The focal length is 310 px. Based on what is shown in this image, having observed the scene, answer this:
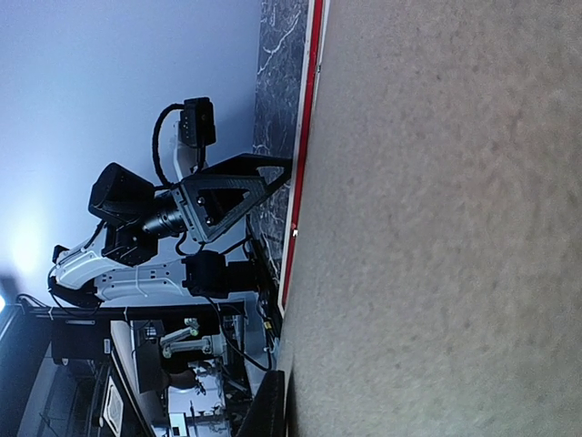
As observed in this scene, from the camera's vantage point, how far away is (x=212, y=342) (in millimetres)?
1406

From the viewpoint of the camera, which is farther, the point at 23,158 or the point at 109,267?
the point at 23,158

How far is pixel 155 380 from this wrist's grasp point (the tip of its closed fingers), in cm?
118.0

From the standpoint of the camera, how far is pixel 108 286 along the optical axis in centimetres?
52.2

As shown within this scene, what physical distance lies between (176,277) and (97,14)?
615 millimetres

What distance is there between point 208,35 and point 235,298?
70.0 centimetres

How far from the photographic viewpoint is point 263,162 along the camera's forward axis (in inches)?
14.04

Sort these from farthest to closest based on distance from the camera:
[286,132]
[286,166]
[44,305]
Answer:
[44,305] → [286,132] → [286,166]

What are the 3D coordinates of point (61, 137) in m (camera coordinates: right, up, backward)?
(-0.530, 0.193, -0.599)

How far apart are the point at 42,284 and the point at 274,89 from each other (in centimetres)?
83.9

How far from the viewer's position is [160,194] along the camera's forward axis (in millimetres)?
368

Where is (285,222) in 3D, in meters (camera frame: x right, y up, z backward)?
(0.004, -0.005, -0.441)

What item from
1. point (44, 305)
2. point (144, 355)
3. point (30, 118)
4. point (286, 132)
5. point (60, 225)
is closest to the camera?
point (286, 132)

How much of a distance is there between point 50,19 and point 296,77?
2.076 ft

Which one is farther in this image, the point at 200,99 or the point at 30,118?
the point at 30,118

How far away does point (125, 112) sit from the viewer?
2.047 feet

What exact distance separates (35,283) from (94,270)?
20.33 inches

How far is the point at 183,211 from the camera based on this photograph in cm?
31.3

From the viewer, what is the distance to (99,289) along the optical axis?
1.703 feet

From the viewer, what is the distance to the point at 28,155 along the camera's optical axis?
0.584 meters

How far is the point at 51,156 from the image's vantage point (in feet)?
1.985

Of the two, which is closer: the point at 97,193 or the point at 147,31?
the point at 97,193

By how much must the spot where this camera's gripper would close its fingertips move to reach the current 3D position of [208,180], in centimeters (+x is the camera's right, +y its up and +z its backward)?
(-6.8, 8.7, -18.5)

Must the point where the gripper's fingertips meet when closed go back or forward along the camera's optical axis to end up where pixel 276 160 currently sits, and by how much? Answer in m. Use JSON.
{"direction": "forward", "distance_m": 0.257}

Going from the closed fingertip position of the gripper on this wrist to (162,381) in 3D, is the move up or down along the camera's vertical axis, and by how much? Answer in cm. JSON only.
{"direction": "down", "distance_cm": 58.7}

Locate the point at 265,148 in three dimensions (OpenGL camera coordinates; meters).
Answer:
(-0.030, 0.126, -0.551)

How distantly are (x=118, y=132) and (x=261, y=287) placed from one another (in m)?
0.477
